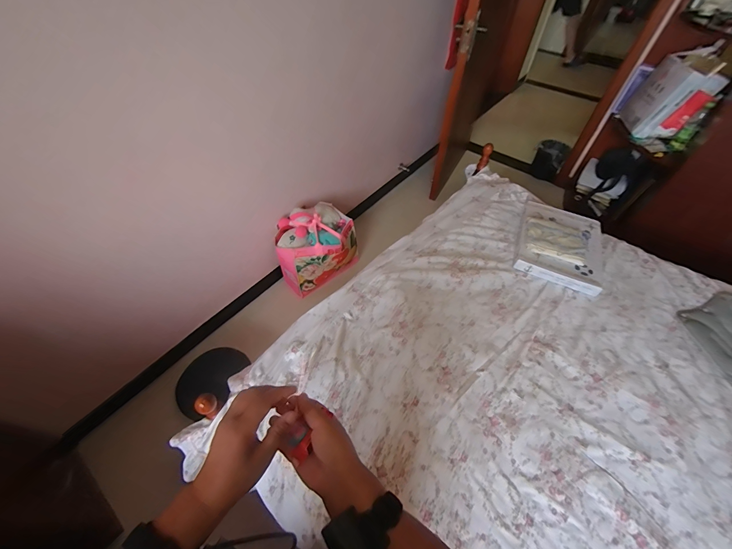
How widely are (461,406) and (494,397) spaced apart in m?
0.105

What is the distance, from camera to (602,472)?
799 millimetres

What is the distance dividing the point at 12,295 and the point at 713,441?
2.020 m

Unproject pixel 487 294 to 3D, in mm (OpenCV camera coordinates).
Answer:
(428, 69, 1094)

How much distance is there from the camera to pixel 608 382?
0.924 metres

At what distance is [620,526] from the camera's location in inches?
29.05

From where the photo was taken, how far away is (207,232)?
1.366 m

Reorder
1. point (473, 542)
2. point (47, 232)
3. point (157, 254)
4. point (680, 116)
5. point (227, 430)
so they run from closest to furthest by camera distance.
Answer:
point (227, 430)
point (473, 542)
point (47, 232)
point (157, 254)
point (680, 116)

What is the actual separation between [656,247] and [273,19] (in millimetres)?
2205

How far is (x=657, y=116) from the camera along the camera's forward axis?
1.558 m

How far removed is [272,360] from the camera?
90.1cm

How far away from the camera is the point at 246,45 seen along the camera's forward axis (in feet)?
4.278

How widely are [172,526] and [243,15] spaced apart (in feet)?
5.260

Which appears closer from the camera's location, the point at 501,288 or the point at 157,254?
the point at 501,288

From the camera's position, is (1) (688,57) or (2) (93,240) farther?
(1) (688,57)

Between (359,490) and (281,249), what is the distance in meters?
1.236

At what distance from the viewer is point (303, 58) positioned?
5.118 feet

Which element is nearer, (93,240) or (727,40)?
(93,240)

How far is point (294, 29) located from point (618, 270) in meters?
1.742

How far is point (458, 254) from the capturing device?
46.48 inches

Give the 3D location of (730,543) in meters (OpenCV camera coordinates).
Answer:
(0.836, 0.616, 0.711)

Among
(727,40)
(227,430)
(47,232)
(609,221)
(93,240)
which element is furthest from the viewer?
(609,221)

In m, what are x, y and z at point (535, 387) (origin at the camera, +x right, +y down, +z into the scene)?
(0.500, 0.334, 0.915)
